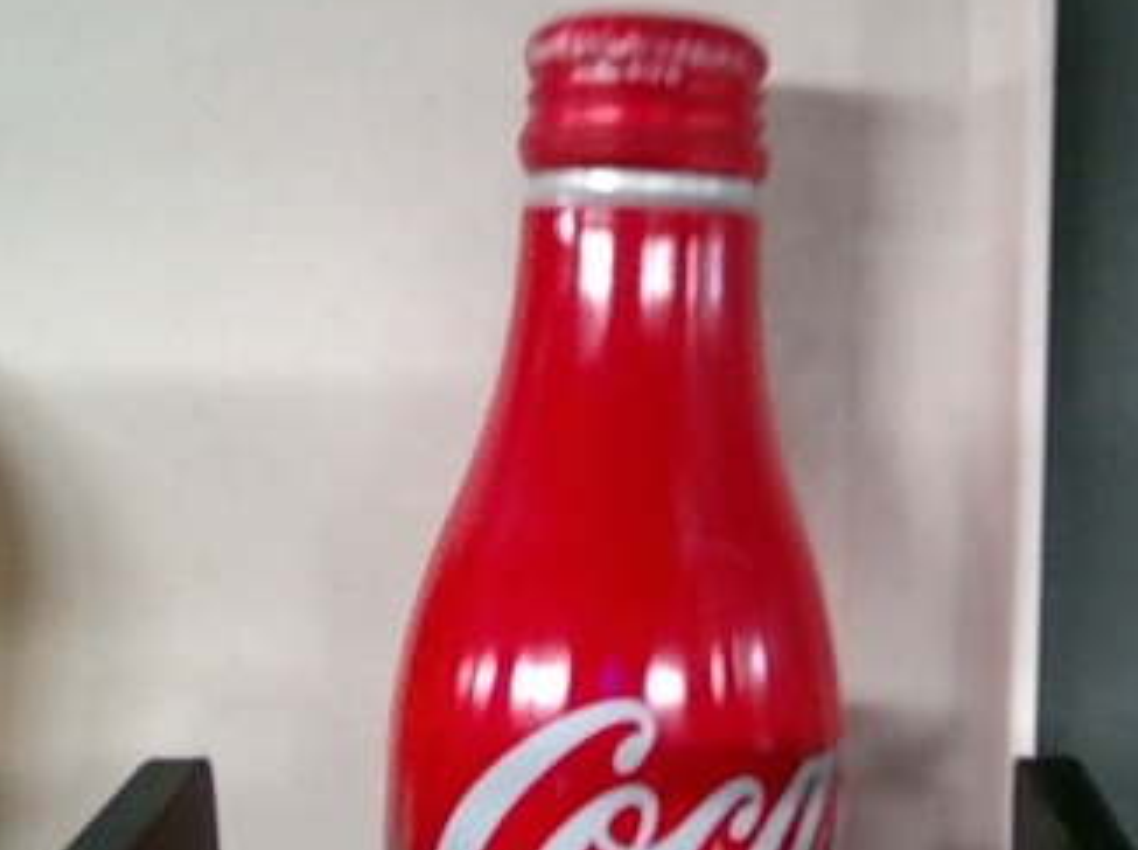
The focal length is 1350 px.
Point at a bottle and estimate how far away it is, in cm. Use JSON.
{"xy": [628, 669], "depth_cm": 14.1}
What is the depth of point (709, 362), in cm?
15.1
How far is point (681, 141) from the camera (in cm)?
15.0
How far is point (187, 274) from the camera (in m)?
0.196
